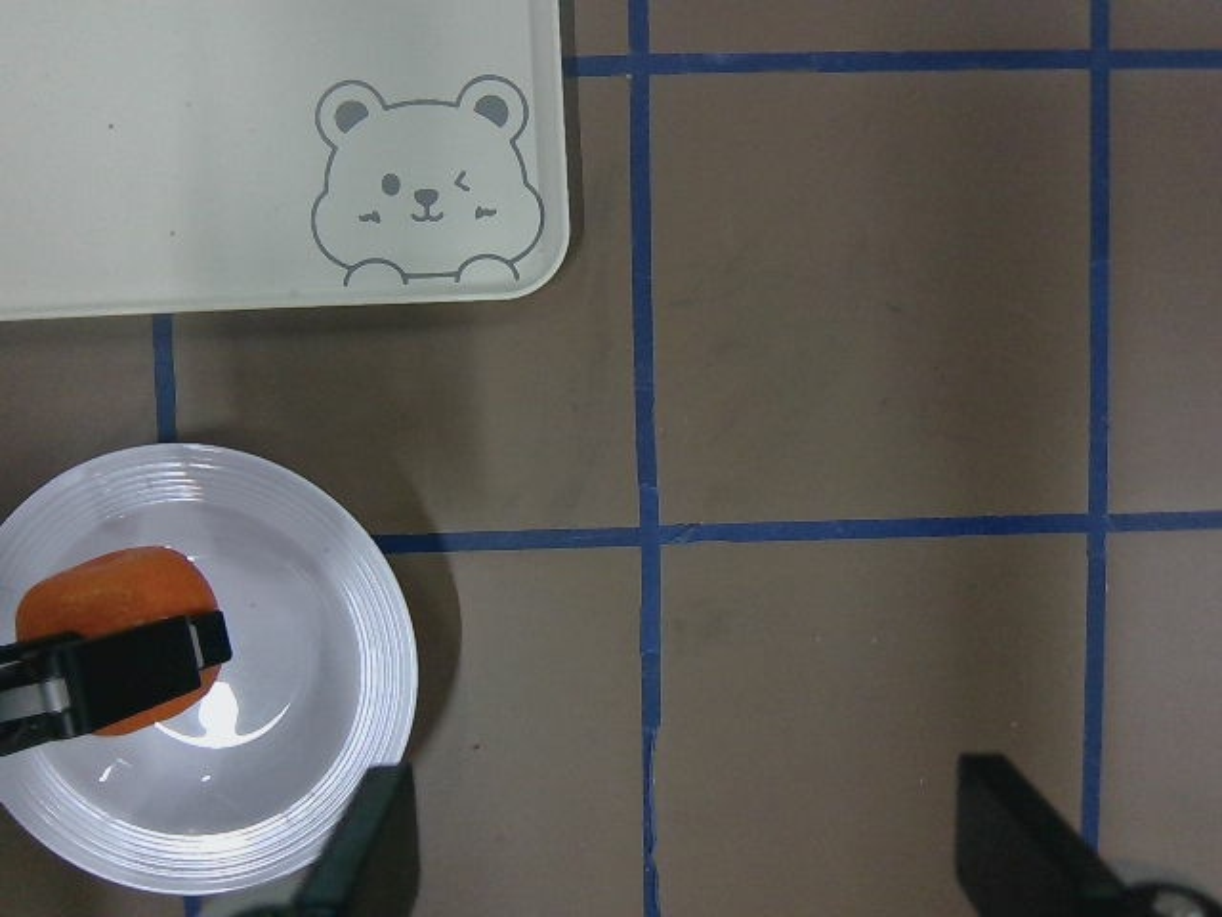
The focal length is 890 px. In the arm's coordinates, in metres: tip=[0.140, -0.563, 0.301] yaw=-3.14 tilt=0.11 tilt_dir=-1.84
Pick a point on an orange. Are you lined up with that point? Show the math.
Orange: at (128, 587)
Where the gripper would land: (623, 566)
Error right in the image ≈ -0.186 m
Error up in the image ≈ 0.014 m, after correcting for the viewing angle (in raw pixels, the point is below the landing spot)
Image right, in the arm's axes = (cos(yaw), sin(yaw)) = (cos(-3.14), sin(-3.14)) = (-1.000, -0.002)
Image up, in the arm's axes = (-sin(yaw), cos(yaw)) = (0.002, -1.000)
Move = error right × image right + error up × image up = -0.186 × (-1.000, -0.002) + 0.014 × (0.002, -1.000) = (0.186, -0.014) m
Goal = tip + move = (0.140, -0.563) + (0.186, -0.014) = (0.326, -0.577) m
Distance to move = √(0.186² + (-0.014)²) = 0.187 m
Lined up (within 0.02 m)? 0.187 ≥ 0.02, so no
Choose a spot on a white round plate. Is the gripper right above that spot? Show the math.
White round plate: at (222, 797)
Where the gripper would land: (623, 566)
Error right in the image ≈ -0.209 m
Error up in the image ≈ -0.113 m
Image right, in the arm's axes = (cos(yaw), sin(yaw)) = (cos(-3.14), sin(-3.14)) = (-1.000, -0.002)
Image up, in the arm's axes = (-sin(yaw), cos(yaw)) = (0.002, -1.000)
Move = error right × image right + error up × image up = -0.209 × (-1.000, -0.002) + (-0.113) × (0.002, -1.000) = (0.209, 0.113) m
Goal = tip + move = (0.140, -0.563) + (0.209, 0.113) = (0.349, -0.450) m
Distance to move = √(0.209² + 0.113²) = 0.238 m
Lined up (within 0.02 m)? 0.238 ≥ 0.02, so no
